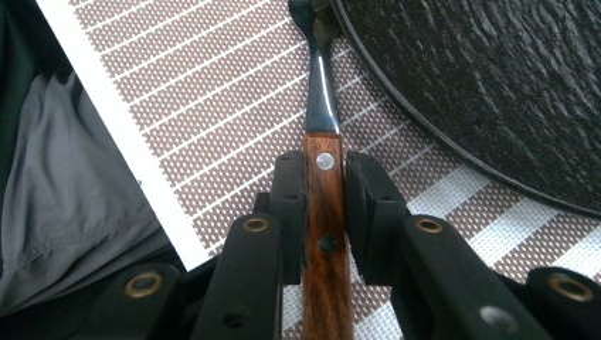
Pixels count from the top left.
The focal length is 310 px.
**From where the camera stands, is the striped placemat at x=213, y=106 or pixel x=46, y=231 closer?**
the striped placemat at x=213, y=106

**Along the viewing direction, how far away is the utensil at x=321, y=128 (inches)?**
3.8 in

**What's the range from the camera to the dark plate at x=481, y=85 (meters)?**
0.109 m

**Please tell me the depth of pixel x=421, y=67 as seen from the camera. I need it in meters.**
0.105 m

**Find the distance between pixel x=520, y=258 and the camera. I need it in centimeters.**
11.0 cm

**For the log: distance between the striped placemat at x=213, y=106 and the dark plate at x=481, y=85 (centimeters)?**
9.9 cm

